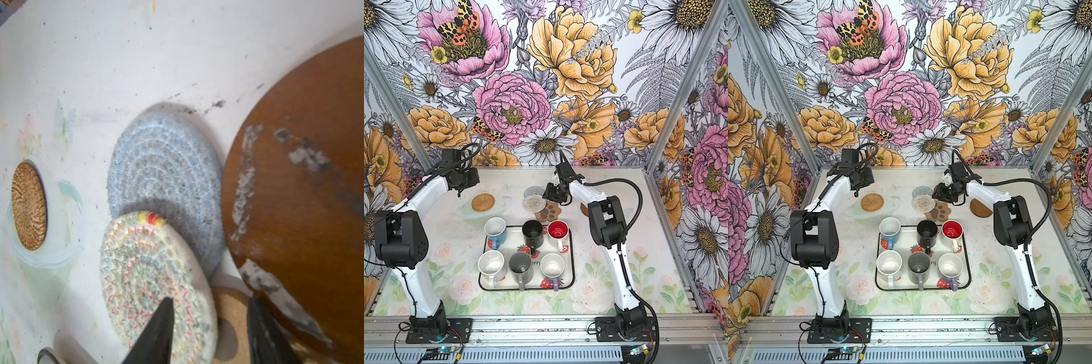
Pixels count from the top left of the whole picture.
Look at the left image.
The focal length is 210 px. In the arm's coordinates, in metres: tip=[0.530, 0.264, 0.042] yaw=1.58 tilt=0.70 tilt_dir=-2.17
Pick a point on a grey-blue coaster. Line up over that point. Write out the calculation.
Grey-blue coaster: pixel (164, 174)
Going straight down, the gripper lands at: (226, 290)
Gap right in the picture ≈ -0.046 m
Gap up in the picture ≈ 0.056 m
Picture right, in the arm's axes = (cos(yaw), sin(yaw)) = (cos(1.58), sin(1.58)) = (-0.009, 1.000)
Picture up, in the arm's axes = (-sin(yaw), cos(yaw)) = (-1.000, -0.009)
Move = gap right × picture right + gap up × picture up = -0.046 × (-0.009, 1.000) + 0.056 × (-1.000, -0.009) = (-0.056, -0.047) m
Goal = tip + move = (0.530, 0.264) + (-0.056, -0.047) = (0.474, 0.217) m
Length of the move = √((-0.056)² + (-0.047)²) = 0.073 m
Lined up to begin with (within 0.02 m)? 0.073 ≥ 0.02, so no
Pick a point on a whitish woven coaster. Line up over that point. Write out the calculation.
Whitish woven coaster: pixel (150, 283)
Going straight down, the gripper lands at: (226, 290)
Gap right in the picture ≈ -0.052 m
Gap up in the picture ≈ -0.009 m (as if seen from straight overhead; perspective puts the point's pixel above the landing spot)
Picture right, in the arm's axes = (cos(yaw), sin(yaw)) = (cos(1.58), sin(1.58)) = (-0.009, 1.000)
Picture up, in the arm's axes = (-sin(yaw), cos(yaw)) = (-1.000, -0.009)
Move = gap right × picture right + gap up × picture up = -0.052 × (-0.009, 1.000) + (-0.009) × (-1.000, -0.009) = (0.009, -0.052) m
Goal = tip + move = (0.530, 0.264) + (0.009, -0.052) = (0.539, 0.212) m
Length of the move = √(0.009² + (-0.052)²) = 0.053 m
Lined up to begin with (within 0.02 m)? 0.053 ≥ 0.02, so no
